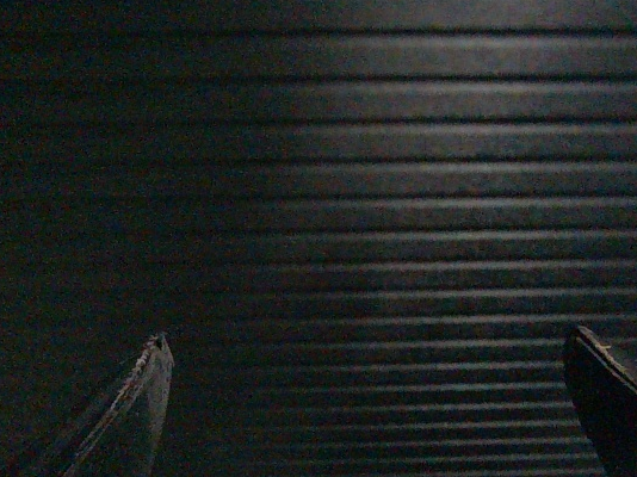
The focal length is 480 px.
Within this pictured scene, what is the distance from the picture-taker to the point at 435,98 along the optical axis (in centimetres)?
26.5

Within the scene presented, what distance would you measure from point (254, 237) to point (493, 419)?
0.235 metres

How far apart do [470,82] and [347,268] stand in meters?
0.126

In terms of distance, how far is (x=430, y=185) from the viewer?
27.0 centimetres

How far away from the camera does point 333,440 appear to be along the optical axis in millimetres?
388

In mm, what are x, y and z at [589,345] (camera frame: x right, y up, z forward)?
(50, -20, 88)

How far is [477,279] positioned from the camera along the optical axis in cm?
30.5

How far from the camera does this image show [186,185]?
262 millimetres

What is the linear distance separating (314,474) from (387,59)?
13.56 inches

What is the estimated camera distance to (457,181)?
0.886 ft

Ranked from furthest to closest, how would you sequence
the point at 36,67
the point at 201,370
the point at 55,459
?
the point at 201,370, the point at 36,67, the point at 55,459

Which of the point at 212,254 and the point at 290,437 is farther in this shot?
the point at 290,437

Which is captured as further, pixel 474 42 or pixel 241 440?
pixel 241 440

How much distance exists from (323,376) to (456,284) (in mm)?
114

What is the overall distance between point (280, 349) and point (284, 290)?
0.049m

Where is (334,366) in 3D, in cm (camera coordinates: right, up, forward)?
(1.1, -9.1, 33.6)

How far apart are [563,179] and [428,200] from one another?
7.5cm

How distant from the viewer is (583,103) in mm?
268

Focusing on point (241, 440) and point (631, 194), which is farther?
point (241, 440)

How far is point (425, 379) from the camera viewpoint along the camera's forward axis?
34.5cm

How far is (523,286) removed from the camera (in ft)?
1.006

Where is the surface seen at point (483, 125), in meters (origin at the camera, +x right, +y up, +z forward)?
(0.086, 0.059, 0.250)

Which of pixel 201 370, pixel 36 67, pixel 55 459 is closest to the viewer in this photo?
pixel 55 459
